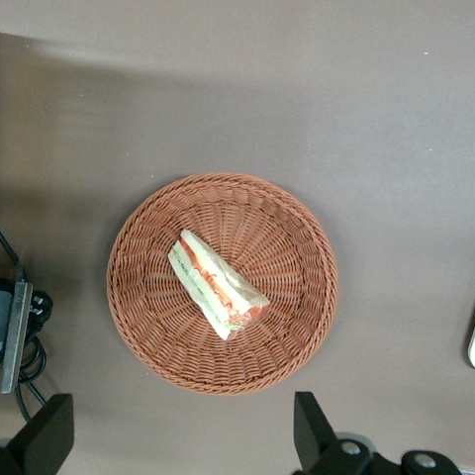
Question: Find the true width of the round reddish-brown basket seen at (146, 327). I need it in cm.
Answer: 29.2 cm

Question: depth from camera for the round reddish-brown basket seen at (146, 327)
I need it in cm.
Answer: 52.6 cm

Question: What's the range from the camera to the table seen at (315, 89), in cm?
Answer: 49.4 cm

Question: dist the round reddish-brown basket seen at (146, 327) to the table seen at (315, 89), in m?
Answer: 0.387 m

